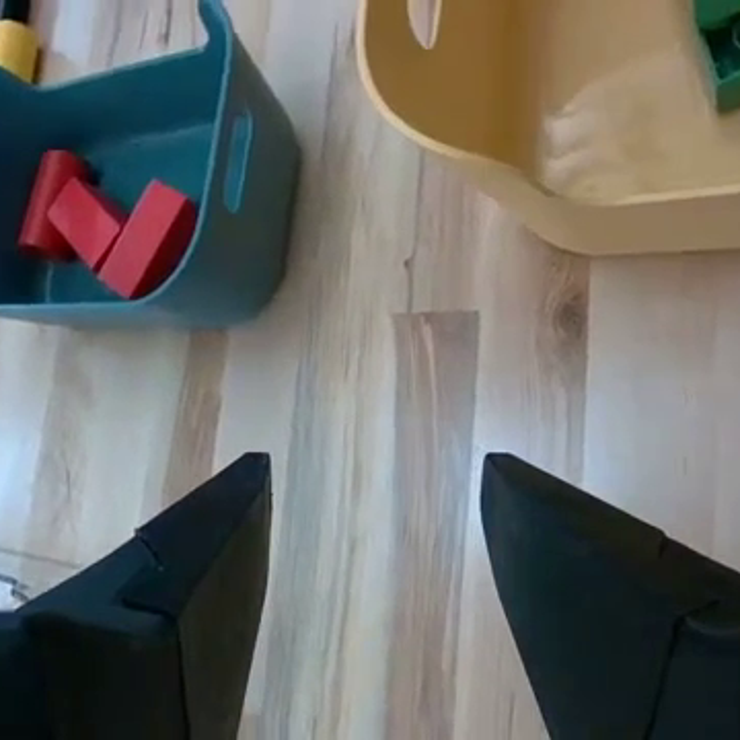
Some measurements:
Would you say the red block at (85, 214) is left or right of the gripper?
left
Would you say the teal tray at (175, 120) is left or right of the gripper?
left
how far away is the red block at (85, 214) from the camera in this shot
Use inches.
14.6 inches
How much reach is still needed along the approach axis to get level with the teal tray, in inches?
12.2 inches
